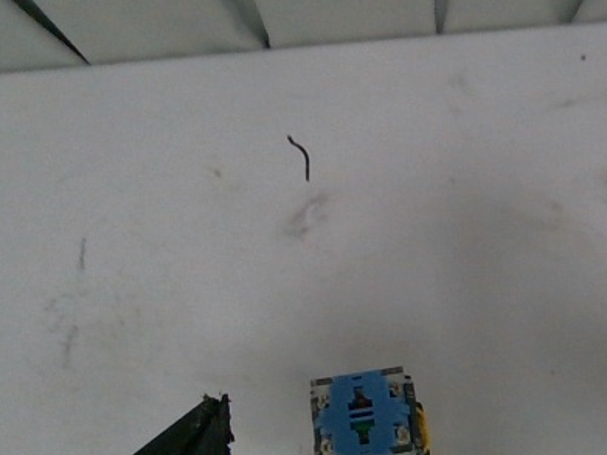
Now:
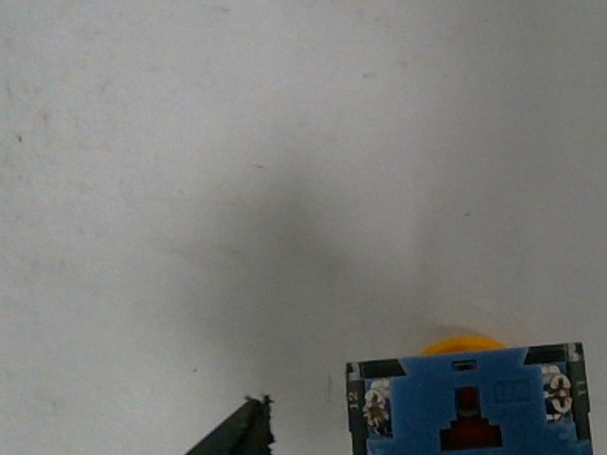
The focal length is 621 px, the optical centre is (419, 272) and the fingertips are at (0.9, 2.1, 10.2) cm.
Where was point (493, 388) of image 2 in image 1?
[369, 385]
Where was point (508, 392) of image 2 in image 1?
[374, 386]
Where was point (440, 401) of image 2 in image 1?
[347, 392]
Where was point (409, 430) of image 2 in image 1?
[335, 404]
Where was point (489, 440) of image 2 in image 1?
[367, 405]
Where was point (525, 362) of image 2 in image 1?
[381, 374]
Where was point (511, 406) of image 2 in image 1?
[376, 391]
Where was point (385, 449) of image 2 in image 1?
[326, 413]
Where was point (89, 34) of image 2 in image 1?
[165, 266]
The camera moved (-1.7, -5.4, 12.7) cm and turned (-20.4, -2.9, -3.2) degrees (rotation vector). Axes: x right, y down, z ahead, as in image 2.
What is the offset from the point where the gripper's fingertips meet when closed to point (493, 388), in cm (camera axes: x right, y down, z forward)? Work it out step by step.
In image 1: (369, 385)
Lens distortion: small
With the camera's turn undone = (369, 385) rotated by (20.4, 2.9, 3.2) degrees = (401, 159)
Disparity in y = 159 - 388 = -229 px
Pixels from centre = 159 - 272 = -113 px
Depth = (focal length * move down - pixels from centre * move ahead) / disparity = (621 * (-5.4) - (-113) * 12.7) / (-229) = (-3353.4 - (-1435.1)) / (-229) = -1918.3 / (-229) = 8.4 cm
Right of the camera = (x - centre x) * depth / focal length = (493 - 419) * 8.4 / 621 = 1.0 cm
Down from the camera = (y - centre y) * depth / focal length = (388 - 272) * 8.4 / 621 = 1.6 cm
From the fingertips = (right, down, depth) - fingertips = (1.0, 1.6, 8.4) - (0.9, 2.1, 10.2) = (0.1, -0.5, -1.8) cm
Between the fingers? maybe
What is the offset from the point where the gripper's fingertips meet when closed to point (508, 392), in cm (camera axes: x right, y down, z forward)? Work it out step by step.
In image 1: (374, 386)
Lens distortion: small
With the camera's turn undone = (374, 386) rotated by (20.4, 2.9, 3.2) degrees = (406, 161)
Disparity in y = 161 - 392 = -231 px
Pixels from centre = 161 - 272 = -111 px
Depth = (focal length * move down - pixels from centre * move ahead) / disparity = (621 * (-5.4) - (-111) * 12.7) / (-231) = (-3353.4 - (-1409.7)) / (-231) = -1943.7 / (-231) = 8.4 cm
Right of the camera = (x - centre x) * depth / focal length = (508 - 419) * 8.4 / 621 = 1.2 cm
Down from the camera = (y - centre y) * depth / focal length = (392 - 272) * 8.4 / 621 = 1.6 cm
From the fingertips = (right, down, depth) - fingertips = (1.2, 1.6, 8.4) - (0.9, 2.1, 10.2) = (0.3, -0.5, -1.8) cm
Between the fingers? maybe
